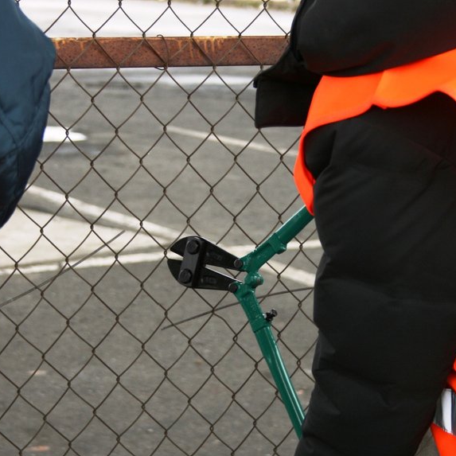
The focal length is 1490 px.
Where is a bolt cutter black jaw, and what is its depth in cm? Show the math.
Location: (200, 263)
Endpoints: (169, 249), (235, 279)
Span in pixels = sqrt((235 - 169)^2 + (279 - 249)^2) = 72 px
Physical span: about 9.4 cm
Depth = focal length * physical span / span in pixels = 1490 * 9.4 / 72 = 194.5 cm
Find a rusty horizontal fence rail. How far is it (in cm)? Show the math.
Location: (166, 52)
Endpoints: (56, 53), (284, 47)
Span in pixels = sqrt((284 - 56)^2 + (53 - 47)^2) = 228 px
Physical span: about 32.3 cm
Depth = focal length * physical span / span in pixels = 1490 * 32.3 / 228 = 211.1 cm
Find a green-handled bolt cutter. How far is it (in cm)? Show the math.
Location: (244, 292)
Endpoints: (203, 238), (300, 435)
Span in pixels = sqrt((300 - 203)^2 + (435 - 238)^2) = 220 px
Physical span: about 29.1 cm
Depth = focal length * physical span / span in pixels = 1490 * 29.1 / 220 = 197.1 cm
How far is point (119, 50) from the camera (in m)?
2.092
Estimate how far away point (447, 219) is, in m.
1.572
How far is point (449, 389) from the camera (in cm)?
168.1
